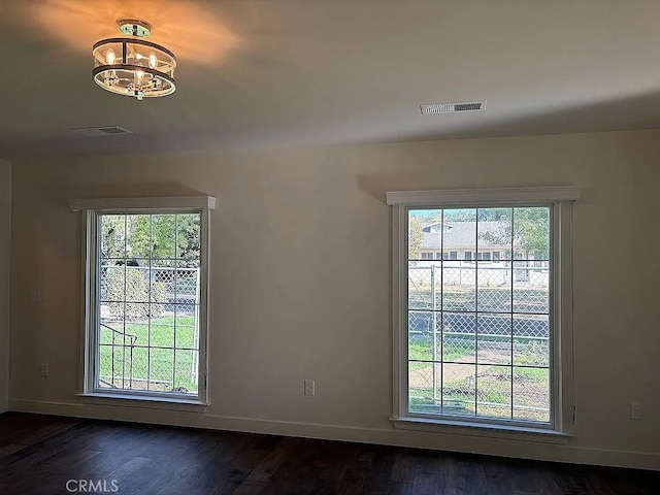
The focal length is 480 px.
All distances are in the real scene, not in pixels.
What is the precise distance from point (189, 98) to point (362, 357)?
2352 mm

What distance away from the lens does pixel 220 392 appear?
4.21 metres

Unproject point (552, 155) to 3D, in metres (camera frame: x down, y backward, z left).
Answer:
(-0.69, -3.63, -1.66)

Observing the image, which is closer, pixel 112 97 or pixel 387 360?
pixel 112 97

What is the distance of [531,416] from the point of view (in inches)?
146

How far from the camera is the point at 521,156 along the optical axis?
12.1ft

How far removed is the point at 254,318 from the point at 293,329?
14.1 inches

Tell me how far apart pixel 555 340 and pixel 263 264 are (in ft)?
7.81

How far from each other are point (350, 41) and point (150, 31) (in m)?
0.80

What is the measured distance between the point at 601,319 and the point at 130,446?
12.2 feet

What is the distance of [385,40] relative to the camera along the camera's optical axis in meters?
2.03

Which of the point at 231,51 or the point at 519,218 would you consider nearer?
the point at 231,51

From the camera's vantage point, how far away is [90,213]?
14.9 feet

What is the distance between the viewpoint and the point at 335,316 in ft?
13.1

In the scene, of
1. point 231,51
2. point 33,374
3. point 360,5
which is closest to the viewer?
point 360,5

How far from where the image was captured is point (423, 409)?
389 centimetres

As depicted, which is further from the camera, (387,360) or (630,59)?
(387,360)

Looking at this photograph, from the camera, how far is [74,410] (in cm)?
453

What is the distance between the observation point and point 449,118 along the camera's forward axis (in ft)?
10.5

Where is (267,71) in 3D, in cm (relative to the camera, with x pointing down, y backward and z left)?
(-86, -238, 31)

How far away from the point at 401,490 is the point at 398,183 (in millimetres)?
2224

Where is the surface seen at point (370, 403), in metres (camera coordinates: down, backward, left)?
(1.26, -3.92, -0.33)

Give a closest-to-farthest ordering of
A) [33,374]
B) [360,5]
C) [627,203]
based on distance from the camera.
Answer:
[360,5]
[627,203]
[33,374]
